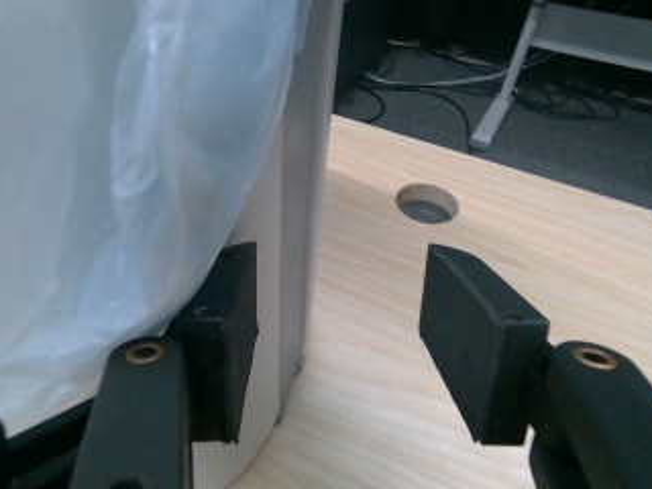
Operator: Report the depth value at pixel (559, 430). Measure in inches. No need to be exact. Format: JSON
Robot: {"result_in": 3}
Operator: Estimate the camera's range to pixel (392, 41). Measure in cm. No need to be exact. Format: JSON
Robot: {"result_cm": 215}
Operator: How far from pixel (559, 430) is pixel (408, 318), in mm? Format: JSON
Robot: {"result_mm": 216}
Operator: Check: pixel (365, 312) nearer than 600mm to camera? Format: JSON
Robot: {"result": true}
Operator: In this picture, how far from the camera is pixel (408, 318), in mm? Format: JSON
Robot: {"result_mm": 281}
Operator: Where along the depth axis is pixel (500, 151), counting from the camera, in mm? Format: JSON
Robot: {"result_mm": 1641}
